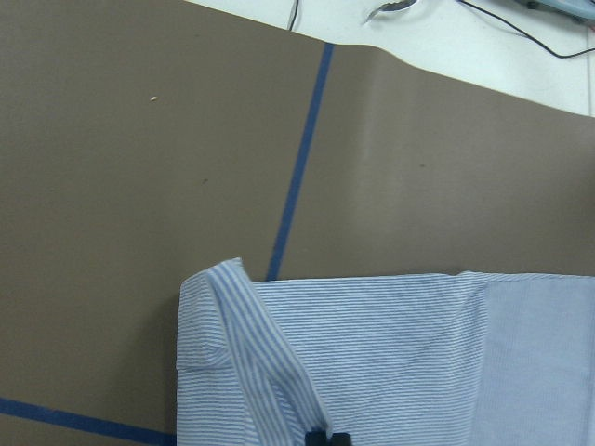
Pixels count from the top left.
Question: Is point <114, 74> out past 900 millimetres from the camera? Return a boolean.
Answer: False

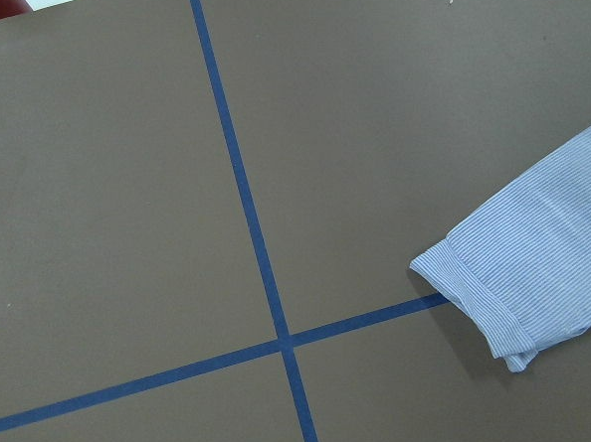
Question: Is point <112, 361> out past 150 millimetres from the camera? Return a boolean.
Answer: True

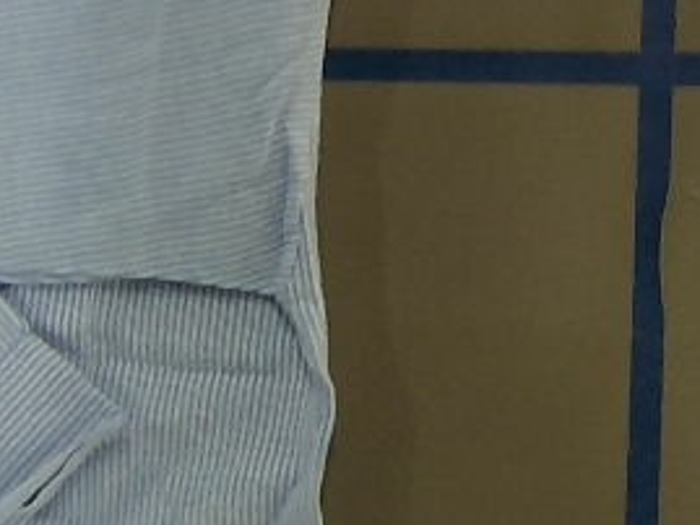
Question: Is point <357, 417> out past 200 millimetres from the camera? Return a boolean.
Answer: True

